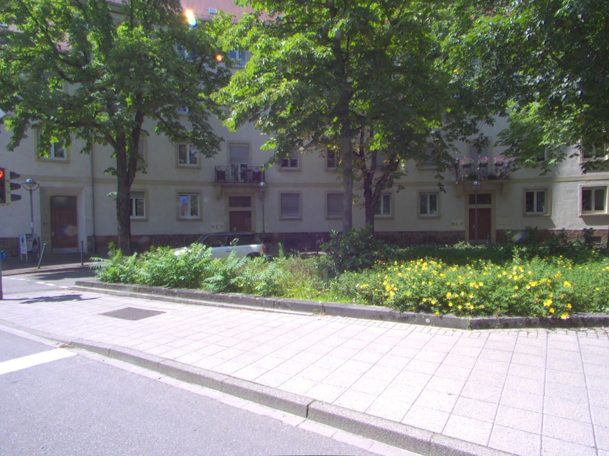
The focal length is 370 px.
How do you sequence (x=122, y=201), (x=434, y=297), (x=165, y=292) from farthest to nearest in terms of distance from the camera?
(x=122, y=201)
(x=165, y=292)
(x=434, y=297)

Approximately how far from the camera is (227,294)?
7391mm

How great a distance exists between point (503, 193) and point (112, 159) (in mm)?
23075

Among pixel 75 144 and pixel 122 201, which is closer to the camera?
pixel 122 201

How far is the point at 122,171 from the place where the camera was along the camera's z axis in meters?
18.0

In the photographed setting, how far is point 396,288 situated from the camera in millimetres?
5475

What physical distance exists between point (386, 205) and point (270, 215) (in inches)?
306

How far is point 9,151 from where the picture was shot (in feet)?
62.9

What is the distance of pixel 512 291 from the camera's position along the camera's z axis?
4870 millimetres

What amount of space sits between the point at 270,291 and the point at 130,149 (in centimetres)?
1417

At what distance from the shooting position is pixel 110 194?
703 inches

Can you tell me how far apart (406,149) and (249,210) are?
51.4 feet

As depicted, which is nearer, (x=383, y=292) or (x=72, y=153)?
(x=383, y=292)

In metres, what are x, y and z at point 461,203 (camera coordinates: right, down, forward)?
(10.04, -1.53, 23.66)

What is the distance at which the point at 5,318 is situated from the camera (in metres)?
7.04

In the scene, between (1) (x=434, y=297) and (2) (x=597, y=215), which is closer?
(1) (x=434, y=297)

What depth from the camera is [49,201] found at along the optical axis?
802 inches

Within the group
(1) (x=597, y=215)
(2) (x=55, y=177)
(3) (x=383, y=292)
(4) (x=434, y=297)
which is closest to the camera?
(4) (x=434, y=297)

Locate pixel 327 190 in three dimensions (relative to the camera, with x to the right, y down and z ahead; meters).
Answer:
(1.51, -2.32, 24.24)

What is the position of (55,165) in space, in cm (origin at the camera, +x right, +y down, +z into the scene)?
(-1311, -314, 2011)

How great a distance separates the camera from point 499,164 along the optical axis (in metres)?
22.1

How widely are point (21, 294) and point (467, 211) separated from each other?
2256 centimetres

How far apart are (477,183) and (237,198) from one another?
46.8 ft
